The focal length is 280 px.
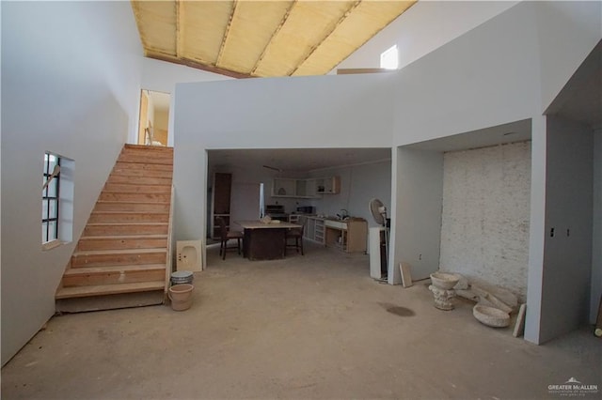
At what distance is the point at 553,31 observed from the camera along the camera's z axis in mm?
2494

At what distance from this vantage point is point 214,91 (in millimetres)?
5352

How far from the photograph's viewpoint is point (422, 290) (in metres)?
4.41

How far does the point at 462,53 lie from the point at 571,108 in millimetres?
1431

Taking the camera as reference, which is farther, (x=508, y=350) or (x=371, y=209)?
(x=371, y=209)

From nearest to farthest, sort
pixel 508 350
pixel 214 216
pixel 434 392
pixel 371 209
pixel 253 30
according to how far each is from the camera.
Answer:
pixel 434 392 < pixel 508 350 < pixel 371 209 < pixel 253 30 < pixel 214 216

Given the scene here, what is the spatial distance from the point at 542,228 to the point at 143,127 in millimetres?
9696

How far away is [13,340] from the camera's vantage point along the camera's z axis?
235 centimetres

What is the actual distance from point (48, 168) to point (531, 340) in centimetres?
564

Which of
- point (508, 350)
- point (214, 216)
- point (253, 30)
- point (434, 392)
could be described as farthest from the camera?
point (214, 216)

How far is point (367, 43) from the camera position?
25.4ft

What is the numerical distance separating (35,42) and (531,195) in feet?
16.5

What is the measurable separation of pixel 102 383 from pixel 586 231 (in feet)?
16.6

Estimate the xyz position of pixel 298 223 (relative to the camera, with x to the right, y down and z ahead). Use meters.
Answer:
(-0.07, 0.72, 8.55)

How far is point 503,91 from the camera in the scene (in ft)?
10.2

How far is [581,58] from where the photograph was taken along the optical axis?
2.07m

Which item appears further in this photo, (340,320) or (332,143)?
(332,143)

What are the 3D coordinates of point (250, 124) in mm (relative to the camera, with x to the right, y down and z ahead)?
(-973, -1464, 5316)

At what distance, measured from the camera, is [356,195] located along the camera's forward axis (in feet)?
25.4

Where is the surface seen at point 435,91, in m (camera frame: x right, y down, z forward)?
(1.93, -1.55, 3.93)

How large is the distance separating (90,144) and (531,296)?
601cm

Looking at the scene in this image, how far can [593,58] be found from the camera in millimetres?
2006
